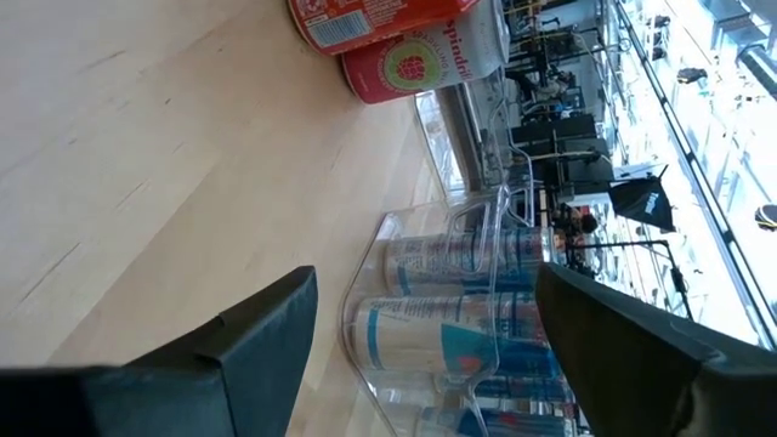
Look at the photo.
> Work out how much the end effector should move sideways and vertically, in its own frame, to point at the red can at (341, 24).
left 40 millimetres and up 82 millimetres
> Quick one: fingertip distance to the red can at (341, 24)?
204 millimetres
